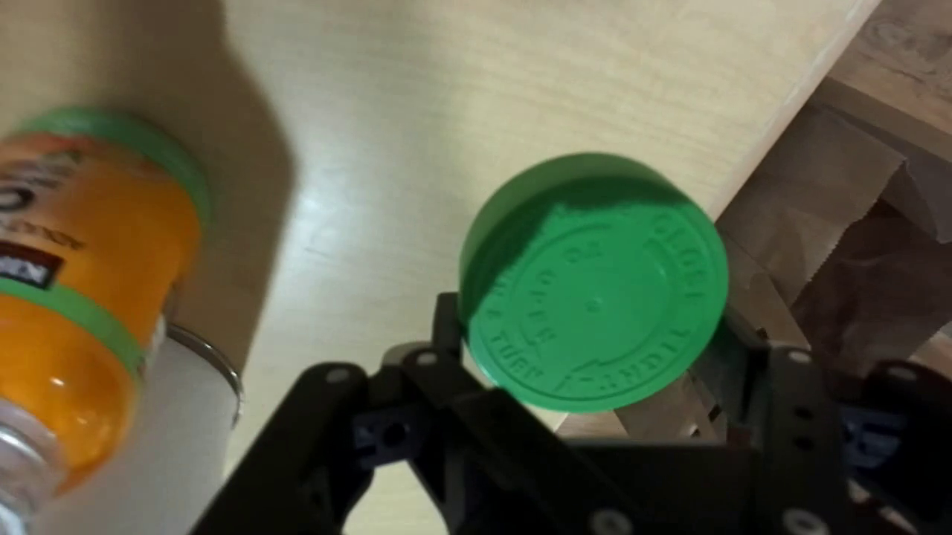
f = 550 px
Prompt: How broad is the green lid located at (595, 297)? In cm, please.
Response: 6.8

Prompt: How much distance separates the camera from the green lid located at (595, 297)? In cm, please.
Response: 14.1

